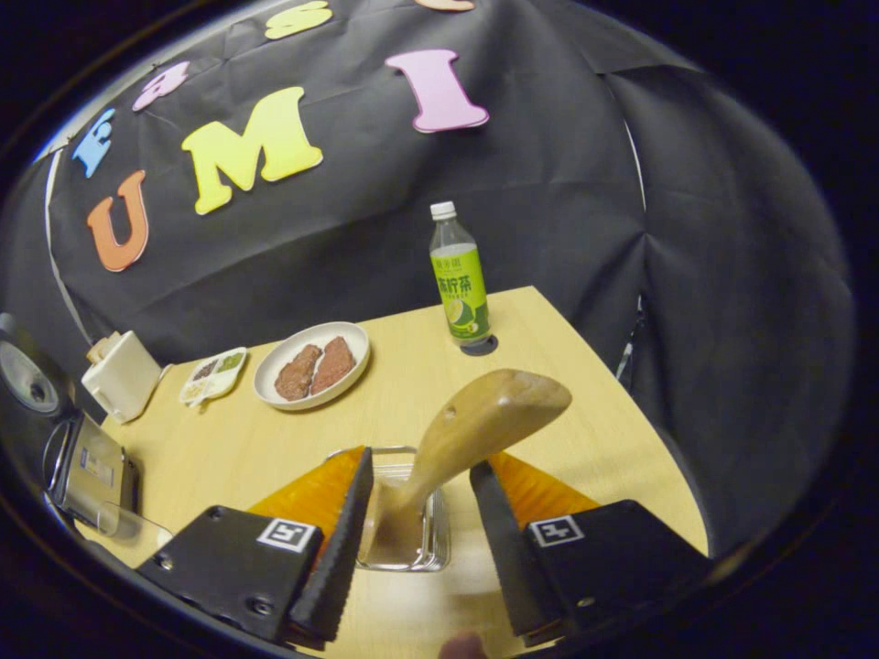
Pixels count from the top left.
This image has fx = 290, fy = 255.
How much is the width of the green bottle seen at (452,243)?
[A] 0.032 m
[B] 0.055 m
B
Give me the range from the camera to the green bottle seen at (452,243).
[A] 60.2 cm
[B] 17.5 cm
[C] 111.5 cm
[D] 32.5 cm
D
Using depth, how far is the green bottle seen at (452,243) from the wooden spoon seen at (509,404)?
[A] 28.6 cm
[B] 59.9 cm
A
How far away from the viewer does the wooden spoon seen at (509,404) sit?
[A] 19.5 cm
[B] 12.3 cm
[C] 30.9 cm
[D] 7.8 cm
D
